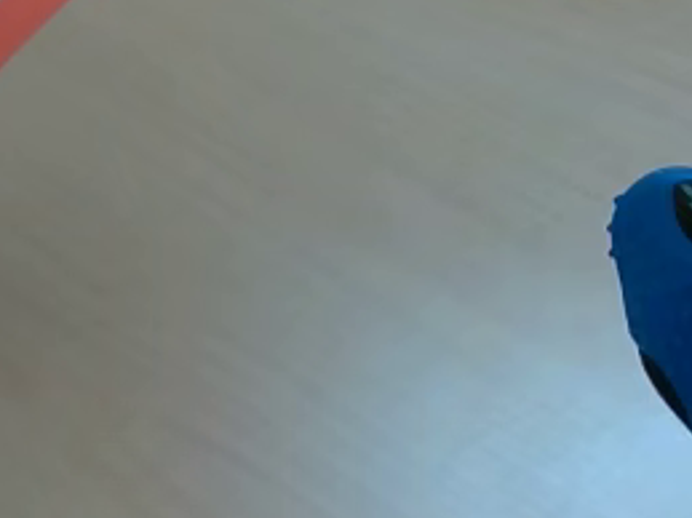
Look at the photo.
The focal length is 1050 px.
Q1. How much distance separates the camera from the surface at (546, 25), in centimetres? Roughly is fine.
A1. 39

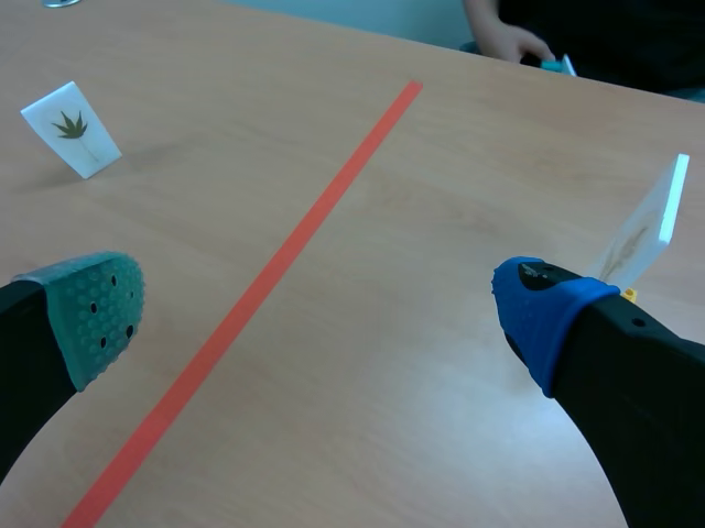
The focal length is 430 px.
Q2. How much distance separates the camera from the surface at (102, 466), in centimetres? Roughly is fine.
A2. 31

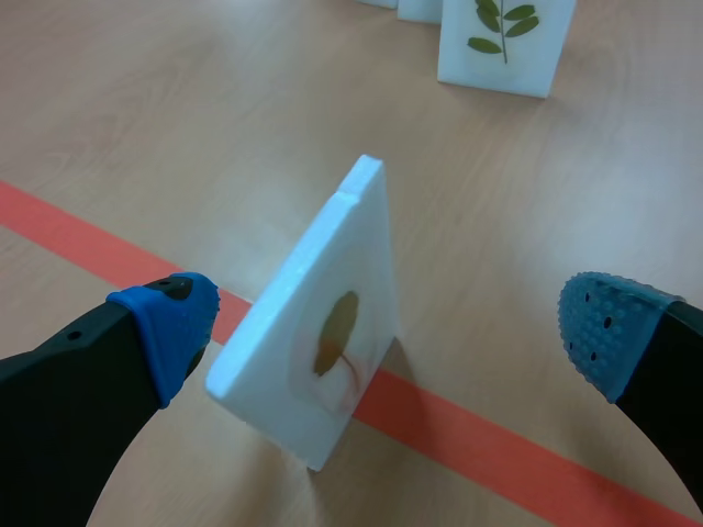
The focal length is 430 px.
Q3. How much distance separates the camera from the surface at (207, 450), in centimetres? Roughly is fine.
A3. 14

